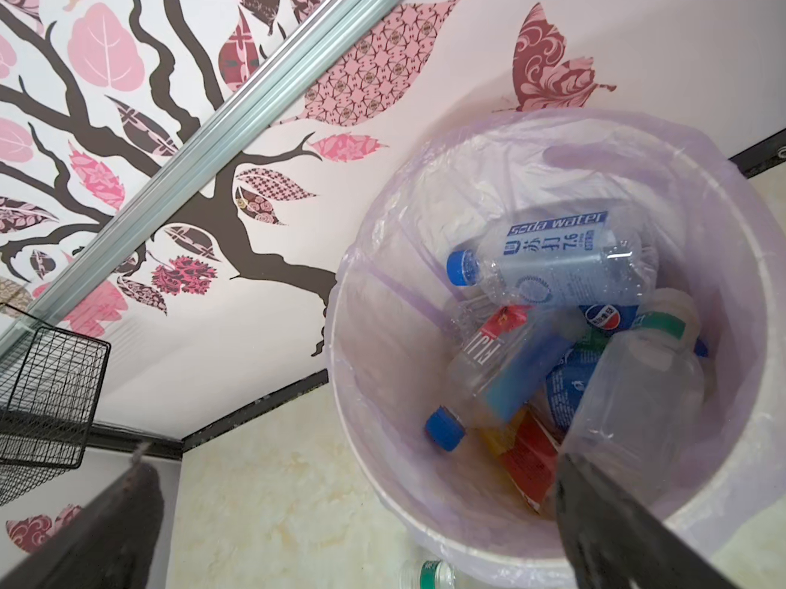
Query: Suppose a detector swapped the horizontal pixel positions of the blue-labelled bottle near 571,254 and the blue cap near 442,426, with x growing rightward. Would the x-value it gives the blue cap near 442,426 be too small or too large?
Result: Too large.
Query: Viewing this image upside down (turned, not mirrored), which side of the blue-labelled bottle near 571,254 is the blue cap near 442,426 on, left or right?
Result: Right.
